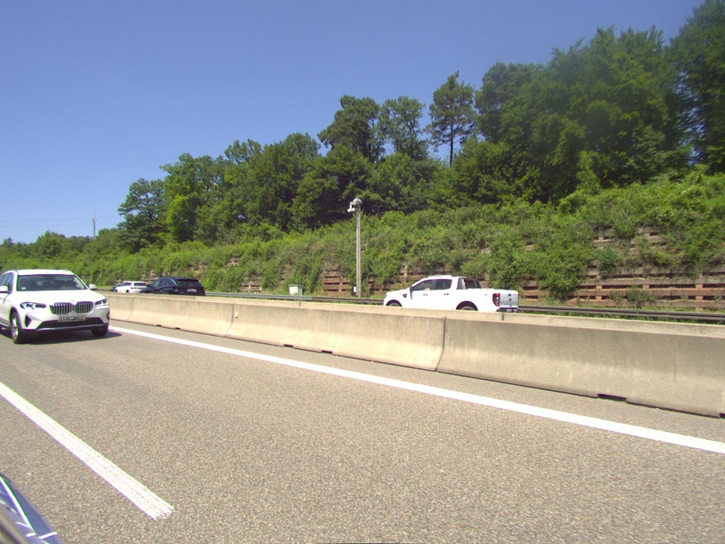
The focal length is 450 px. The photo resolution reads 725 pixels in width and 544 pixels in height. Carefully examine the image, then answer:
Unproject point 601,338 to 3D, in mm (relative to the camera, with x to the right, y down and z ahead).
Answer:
(2893, 789, 5439)

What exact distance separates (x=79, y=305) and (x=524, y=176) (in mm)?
46567

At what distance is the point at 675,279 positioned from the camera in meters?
23.8

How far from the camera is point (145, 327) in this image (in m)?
13.5

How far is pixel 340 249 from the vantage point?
137 feet

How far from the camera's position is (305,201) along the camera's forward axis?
6407cm

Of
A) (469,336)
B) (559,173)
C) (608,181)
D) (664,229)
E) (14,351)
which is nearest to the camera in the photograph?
(469,336)

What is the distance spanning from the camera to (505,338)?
6.24m

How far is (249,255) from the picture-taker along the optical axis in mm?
52025

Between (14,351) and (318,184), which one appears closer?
(14,351)

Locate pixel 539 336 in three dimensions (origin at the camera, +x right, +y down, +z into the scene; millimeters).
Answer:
(2351, 826, 5953)

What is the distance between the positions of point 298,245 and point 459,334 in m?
40.8

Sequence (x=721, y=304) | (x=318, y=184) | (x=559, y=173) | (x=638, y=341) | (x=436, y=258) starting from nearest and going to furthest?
1. (x=638, y=341)
2. (x=721, y=304)
3. (x=436, y=258)
4. (x=559, y=173)
5. (x=318, y=184)

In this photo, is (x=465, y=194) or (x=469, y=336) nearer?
(x=469, y=336)

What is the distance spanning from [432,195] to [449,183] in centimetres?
259

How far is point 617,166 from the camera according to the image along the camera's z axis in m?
46.8

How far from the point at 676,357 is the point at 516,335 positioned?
6.04 ft

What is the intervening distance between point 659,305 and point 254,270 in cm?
3798

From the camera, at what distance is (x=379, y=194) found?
64.5 metres

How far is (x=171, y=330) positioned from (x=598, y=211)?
25.8 m

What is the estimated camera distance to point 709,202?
23.8m

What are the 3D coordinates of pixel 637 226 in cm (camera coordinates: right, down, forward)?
(1595, -257, 2593)

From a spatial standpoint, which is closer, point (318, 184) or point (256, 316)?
point (256, 316)
